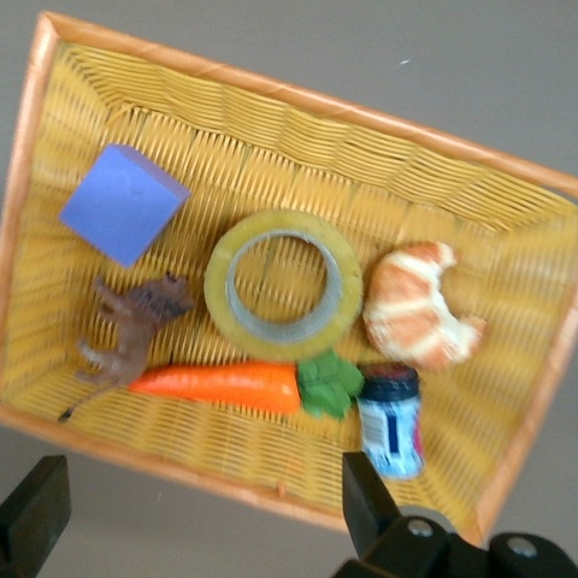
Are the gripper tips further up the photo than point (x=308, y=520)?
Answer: Yes.
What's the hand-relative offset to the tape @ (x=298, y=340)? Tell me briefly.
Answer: You'd move 57 mm right, 2 mm up and 182 mm forward.
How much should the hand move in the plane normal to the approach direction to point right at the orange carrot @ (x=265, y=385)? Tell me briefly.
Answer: Shift 34 mm right and 36 mm down.
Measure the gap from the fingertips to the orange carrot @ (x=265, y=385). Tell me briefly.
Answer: Around 200 mm, I'd say.
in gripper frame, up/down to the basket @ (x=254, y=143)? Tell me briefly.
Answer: I'd say 148 mm up.
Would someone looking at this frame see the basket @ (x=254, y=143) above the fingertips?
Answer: Yes.
